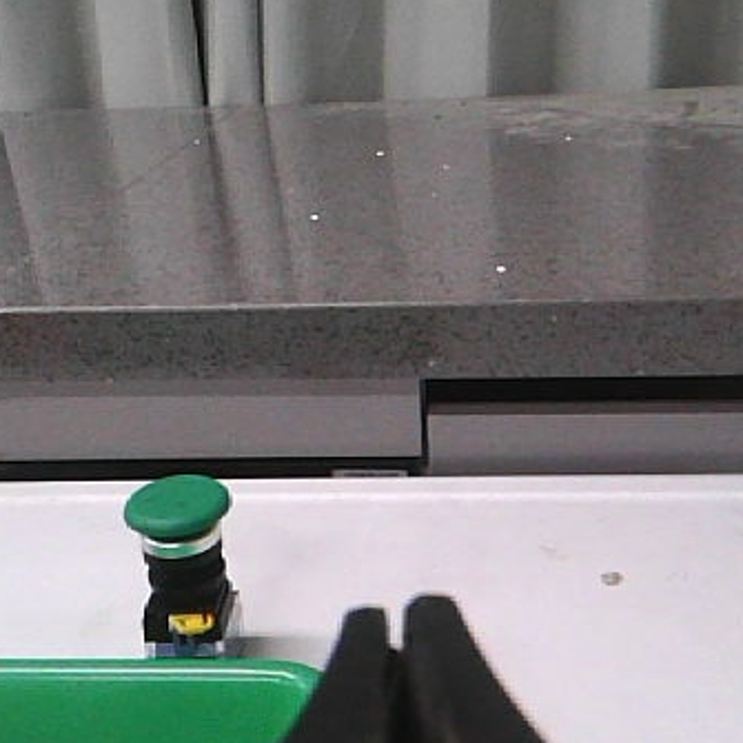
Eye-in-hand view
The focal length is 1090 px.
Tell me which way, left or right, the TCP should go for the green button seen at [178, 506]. left
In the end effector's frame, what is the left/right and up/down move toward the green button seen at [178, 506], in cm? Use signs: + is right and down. (-8.1, 10.7)
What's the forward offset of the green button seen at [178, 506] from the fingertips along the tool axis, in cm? 25.4
